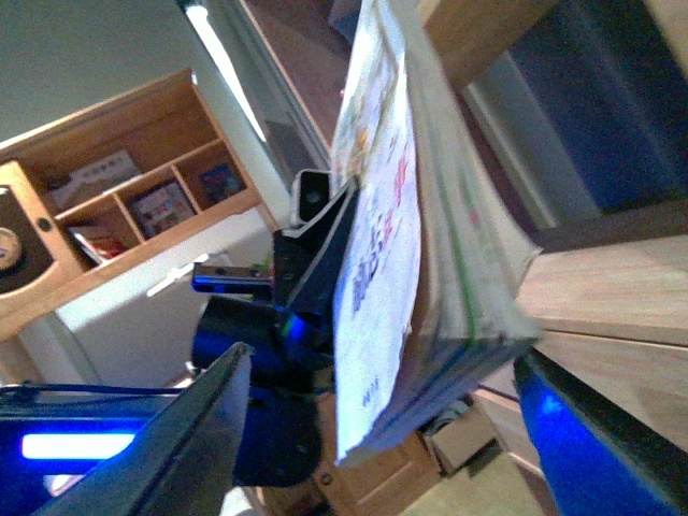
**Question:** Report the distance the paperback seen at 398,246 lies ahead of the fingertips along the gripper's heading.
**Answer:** approx. 25 millimeters

